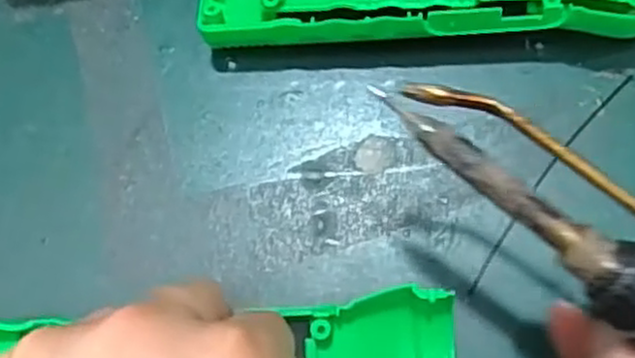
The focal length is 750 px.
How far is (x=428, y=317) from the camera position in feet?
0.817

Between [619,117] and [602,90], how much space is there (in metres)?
0.012

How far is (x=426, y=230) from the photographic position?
0.866 ft

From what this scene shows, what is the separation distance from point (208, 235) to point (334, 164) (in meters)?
0.051

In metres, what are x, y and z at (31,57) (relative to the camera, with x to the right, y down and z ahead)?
(-0.106, -0.046, 0.291)

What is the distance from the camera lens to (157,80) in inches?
11.24

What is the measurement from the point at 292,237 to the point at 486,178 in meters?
0.106

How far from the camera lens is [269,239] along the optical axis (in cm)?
26.9

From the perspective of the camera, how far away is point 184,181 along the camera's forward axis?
27.5 centimetres

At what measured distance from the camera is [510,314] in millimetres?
256

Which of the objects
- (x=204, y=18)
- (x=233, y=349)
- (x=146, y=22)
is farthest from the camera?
(x=146, y=22)

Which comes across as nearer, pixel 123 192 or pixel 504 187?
pixel 504 187

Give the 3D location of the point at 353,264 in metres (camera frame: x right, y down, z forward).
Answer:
(0.013, 0.030, 0.265)

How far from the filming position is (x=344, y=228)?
0.879 feet

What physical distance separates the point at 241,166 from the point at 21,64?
0.302 feet

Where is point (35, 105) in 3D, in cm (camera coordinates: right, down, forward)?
(-10.3, -2.8, 28.7)

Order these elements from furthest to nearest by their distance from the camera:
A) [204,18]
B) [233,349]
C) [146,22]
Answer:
[146,22], [204,18], [233,349]

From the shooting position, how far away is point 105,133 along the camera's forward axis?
0.925 ft

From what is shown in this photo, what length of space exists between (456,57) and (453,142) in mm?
112

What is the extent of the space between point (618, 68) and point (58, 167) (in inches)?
8.28

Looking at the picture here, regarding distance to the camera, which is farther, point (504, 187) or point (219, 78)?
point (219, 78)

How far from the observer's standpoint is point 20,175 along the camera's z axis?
0.925 ft

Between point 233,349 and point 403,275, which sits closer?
point 233,349
